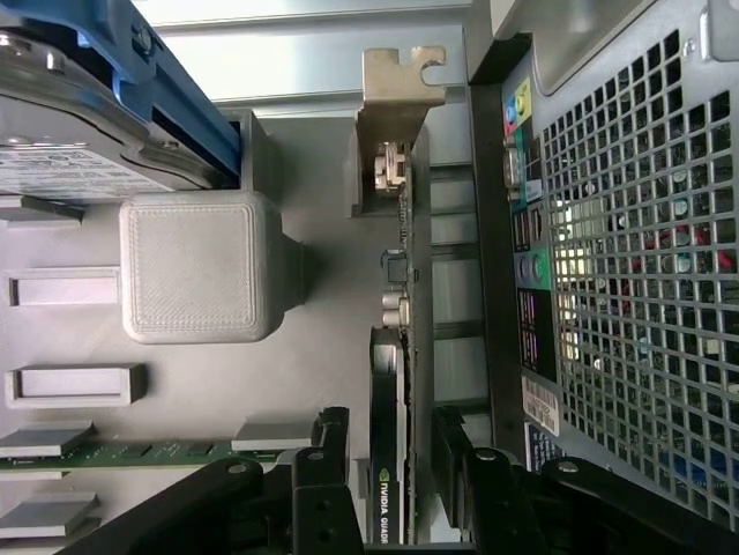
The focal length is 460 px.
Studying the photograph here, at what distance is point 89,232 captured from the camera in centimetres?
22.0

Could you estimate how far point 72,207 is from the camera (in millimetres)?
215

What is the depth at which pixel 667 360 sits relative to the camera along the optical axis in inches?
4.41

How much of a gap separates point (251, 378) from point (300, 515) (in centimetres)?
15.2

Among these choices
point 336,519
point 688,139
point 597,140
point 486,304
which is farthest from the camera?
point 486,304

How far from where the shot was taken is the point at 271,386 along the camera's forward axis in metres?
0.225

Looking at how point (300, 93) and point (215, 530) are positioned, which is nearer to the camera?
point (215, 530)

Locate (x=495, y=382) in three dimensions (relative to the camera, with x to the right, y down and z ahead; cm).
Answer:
(6.1, 4.7, 21.5)

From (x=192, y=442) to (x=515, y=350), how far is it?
162 millimetres

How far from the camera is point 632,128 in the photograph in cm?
12.1

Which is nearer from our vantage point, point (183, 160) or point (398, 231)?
point (183, 160)

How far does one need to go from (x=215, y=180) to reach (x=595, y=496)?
16.0cm

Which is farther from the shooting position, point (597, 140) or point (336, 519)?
point (597, 140)

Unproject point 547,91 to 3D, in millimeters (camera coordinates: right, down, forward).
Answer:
(67, -72, 169)

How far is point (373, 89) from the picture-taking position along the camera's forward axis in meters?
0.104

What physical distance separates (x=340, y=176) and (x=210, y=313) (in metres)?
0.152

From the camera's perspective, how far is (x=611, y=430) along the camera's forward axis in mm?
143

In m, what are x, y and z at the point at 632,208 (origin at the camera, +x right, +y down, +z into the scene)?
(0.071, -0.020, 0.122)

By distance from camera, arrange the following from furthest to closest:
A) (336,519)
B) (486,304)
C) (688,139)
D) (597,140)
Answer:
(486,304)
(597,140)
(688,139)
(336,519)

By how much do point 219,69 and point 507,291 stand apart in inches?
7.08

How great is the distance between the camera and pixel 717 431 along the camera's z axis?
0.320 ft

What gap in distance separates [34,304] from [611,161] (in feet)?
0.804

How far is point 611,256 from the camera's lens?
134mm
